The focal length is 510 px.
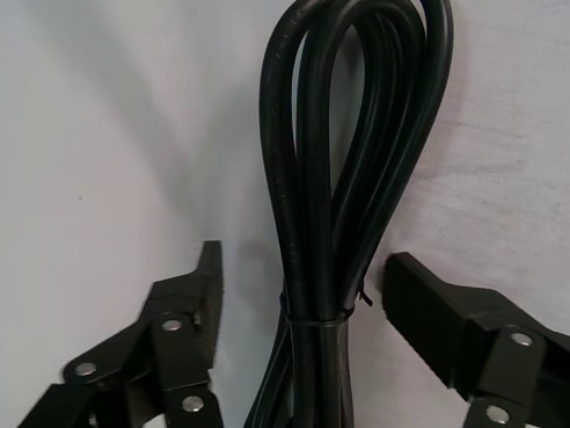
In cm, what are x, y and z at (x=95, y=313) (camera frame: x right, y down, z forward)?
(-8.3, 4.4, 21.6)

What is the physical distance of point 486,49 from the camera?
14.8 centimetres

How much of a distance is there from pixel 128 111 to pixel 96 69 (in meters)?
0.020

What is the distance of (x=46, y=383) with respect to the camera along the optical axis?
0.773 feet

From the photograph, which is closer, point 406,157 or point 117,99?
point 406,157

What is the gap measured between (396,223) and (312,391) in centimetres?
6.1

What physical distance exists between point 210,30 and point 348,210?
0.254 ft

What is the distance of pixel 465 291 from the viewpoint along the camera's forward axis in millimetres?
137

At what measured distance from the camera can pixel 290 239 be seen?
0.142 meters

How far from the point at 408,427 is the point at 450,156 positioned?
100mm

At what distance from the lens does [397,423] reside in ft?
0.601

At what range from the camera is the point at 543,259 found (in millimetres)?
156

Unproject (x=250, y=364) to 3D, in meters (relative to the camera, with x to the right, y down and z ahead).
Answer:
(-0.014, 0.060, 0.197)

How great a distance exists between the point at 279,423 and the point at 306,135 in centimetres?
10.6

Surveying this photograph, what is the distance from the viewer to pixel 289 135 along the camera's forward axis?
13.8cm

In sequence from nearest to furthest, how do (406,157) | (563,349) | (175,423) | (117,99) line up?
(175,423)
(563,349)
(406,157)
(117,99)

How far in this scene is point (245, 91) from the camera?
0.568 feet

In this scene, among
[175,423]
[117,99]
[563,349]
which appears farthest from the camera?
[117,99]

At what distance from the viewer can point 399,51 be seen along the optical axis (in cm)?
14.6

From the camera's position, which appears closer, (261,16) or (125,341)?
(125,341)

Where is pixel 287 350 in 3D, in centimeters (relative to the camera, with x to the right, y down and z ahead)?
(0.1, 4.5, 16.4)

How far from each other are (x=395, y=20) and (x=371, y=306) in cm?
9.2
